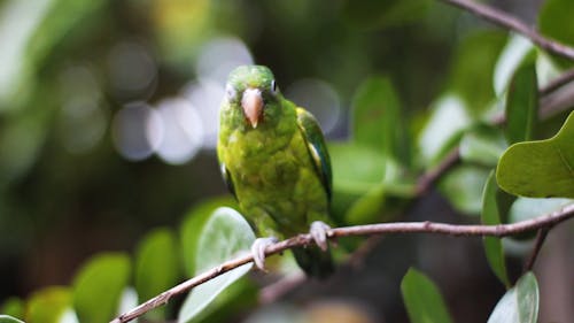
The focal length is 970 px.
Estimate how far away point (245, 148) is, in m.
0.782
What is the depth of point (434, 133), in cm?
84.7
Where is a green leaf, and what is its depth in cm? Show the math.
Location: (493, 221)
Edge pixels: (490, 172), (505, 285)
Apparent size = √((505 − 490)² + (285 − 172)²) = 114 px
Actual size ≈ 7.4 cm
Distance from the camera = focal length × actual size ÷ apparent size = 970 × 7.4 ÷ 114 = 63.0 cm
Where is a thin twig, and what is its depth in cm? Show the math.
Location: (536, 247)
Edge pixels: (525, 271), (547, 227)
Apparent size = √((547 − 525)² + (271 − 227)²) = 49 px
Actual size ≈ 3.2 cm
Distance from the camera = focal length × actual size ÷ apparent size = 970 × 3.2 ÷ 49 = 63.3 cm
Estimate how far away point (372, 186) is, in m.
0.784
